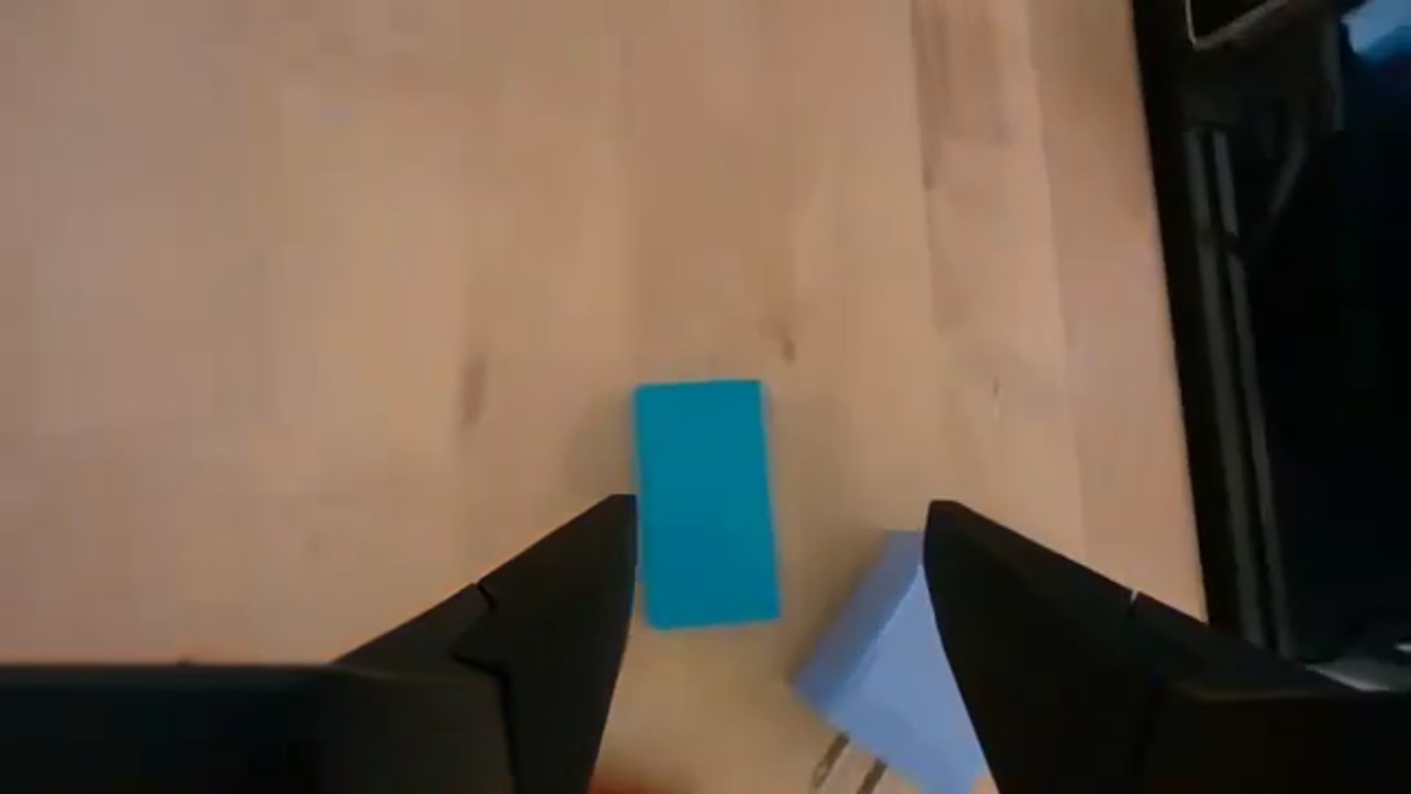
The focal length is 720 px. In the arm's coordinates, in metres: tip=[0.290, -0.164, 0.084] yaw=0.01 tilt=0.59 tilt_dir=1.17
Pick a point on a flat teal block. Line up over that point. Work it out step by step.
Flat teal block: pixel (706, 506)
Spot straight below the gripper: (676, 533)
Gap right in the picture ≈ 0.008 m
Gap up in the picture ≈ 0.007 m
Picture right, in the arm's axes = (cos(yaw), sin(yaw)) = (cos(0.01), sin(0.01)) = (1.000, 0.010)
Picture up, in the arm's axes = (-sin(yaw), cos(yaw)) = (-0.010, 1.000)
Move = gap right * picture right + gap up * picture up = 0.008 * (1.000, 0.010) + 0.007 * (-0.010, 1.000) = (0.008, 0.007) m
New position = tip + move = (0.290, -0.164) + (0.008, 0.007) = (0.298, -0.157) m
Length of the move = sqrt(0.008^2 + 0.007^2) = 0.011 m
Lined up before the move (within 0.02 m)? 0.011 < 0.02, so yes
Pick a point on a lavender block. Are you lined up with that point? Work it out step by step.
Lavender block: pixel (896, 660)
Spot straight below the gripper: (676, 533)
Gap right in the picture ≈ 0.055 m
Gap up in the picture ≈ -0.032 m
Picture right, in the arm's axes = (cos(yaw), sin(yaw)) = (cos(0.01), sin(0.01)) = (1.000, 0.010)
Picture up, in the arm's axes = (-sin(yaw), cos(yaw)) = (-0.010, 1.000)
Move = gap right * picture right + gap up * picture up = 0.055 * (1.000, 0.010) + (-0.032) * (-0.010, 1.000) = (0.055, -0.031) m
New position = tip + move = (0.290, -0.164) + (0.055, -0.031) = (0.345, -0.195) m
Length of the move = sqrt(0.055^2 + (-0.031)^2) = 0.063 m
Lined up (within 0.02 m)? 0.063 >= 0.02, so no
